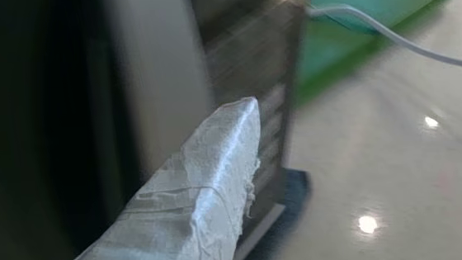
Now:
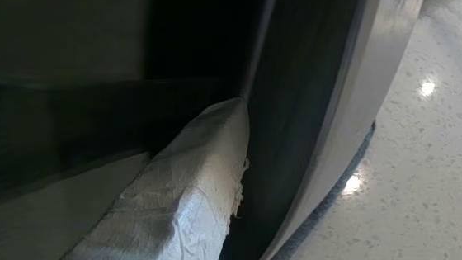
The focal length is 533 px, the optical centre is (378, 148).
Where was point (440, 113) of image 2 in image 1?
[373, 167]
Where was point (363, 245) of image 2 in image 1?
out of view
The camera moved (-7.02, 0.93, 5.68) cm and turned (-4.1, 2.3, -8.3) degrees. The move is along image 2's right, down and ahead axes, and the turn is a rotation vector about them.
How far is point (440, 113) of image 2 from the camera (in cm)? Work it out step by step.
Match in image 1: (373, 167)
Lens distortion: small
Without the rotation = (373, 167) rotated by (4.1, -2.3, 8.3) degrees = (352, 126)
Shift in x = 352 − 440 = -88 px
Pixels from centre = 352 − 378 = -26 px
Depth = (focal length × move right − pixels from centre × move ahead) / shift = (533 × (-7.02) − (-26) × 5.68) / (-88) = (-3741.66 − (-147.68)) / (-88) = -3593.98 / (-88) = 40.8 cm
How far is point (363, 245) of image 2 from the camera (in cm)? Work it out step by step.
Match in image 1: out of view, so can't triangulate
Depth ≈ 31.8 cm
